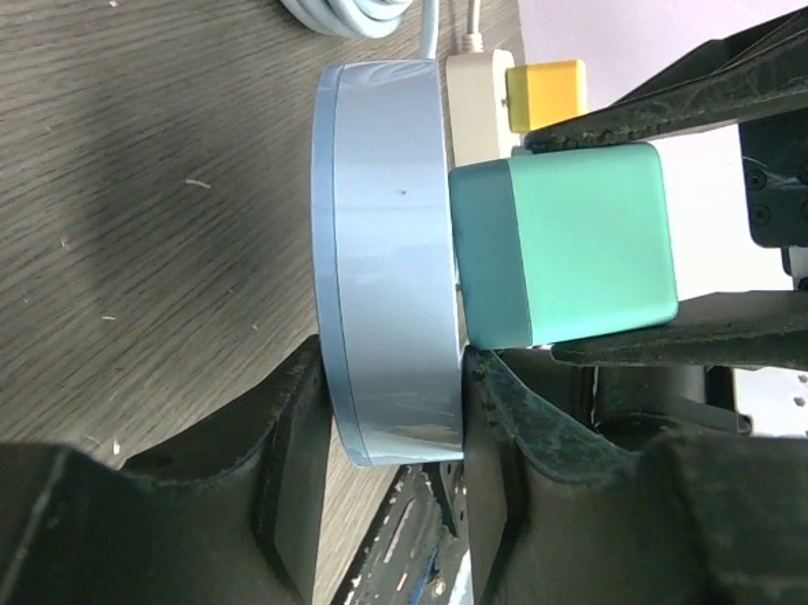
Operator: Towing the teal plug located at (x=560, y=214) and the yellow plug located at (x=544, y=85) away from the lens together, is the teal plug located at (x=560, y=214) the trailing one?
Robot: yes
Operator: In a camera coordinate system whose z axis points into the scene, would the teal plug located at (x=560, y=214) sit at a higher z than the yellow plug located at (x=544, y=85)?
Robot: no
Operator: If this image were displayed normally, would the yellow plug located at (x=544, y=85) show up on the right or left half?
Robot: right
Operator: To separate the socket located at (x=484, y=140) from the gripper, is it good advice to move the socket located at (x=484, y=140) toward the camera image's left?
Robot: no
